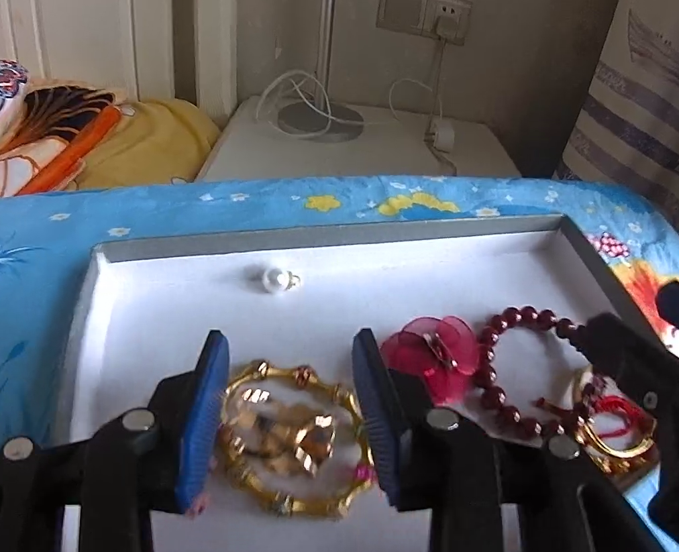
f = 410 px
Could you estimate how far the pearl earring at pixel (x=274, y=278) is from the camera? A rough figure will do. approximately 8 inches
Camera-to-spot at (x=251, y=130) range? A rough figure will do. approximately 25 inches
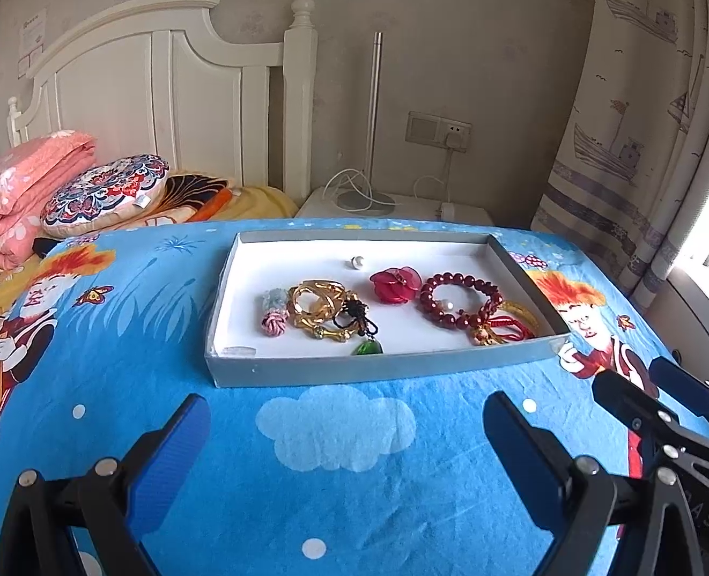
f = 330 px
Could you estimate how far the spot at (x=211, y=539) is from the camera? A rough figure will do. approximately 5 inches
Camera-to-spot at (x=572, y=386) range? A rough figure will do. approximately 9 inches
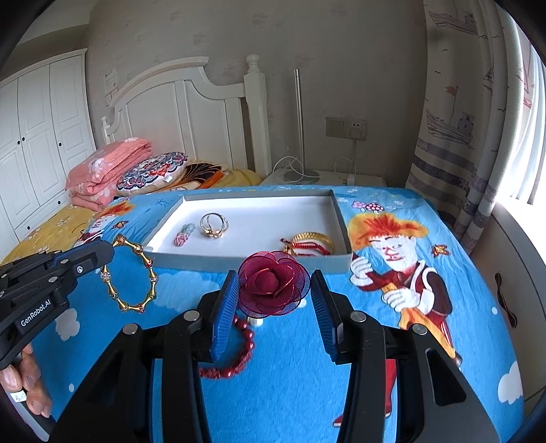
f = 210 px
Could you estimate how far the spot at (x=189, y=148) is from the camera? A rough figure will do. approximately 42 inches
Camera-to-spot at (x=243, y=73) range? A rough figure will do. approximately 31 inches
